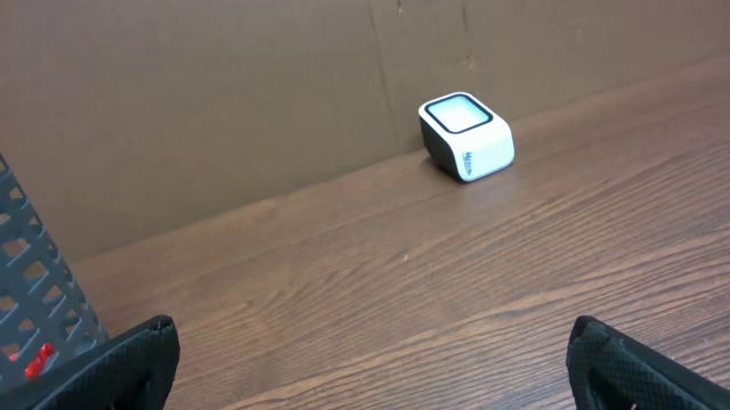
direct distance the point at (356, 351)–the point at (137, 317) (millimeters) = 284
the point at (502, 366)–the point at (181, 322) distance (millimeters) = 325
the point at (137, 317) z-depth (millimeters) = 427
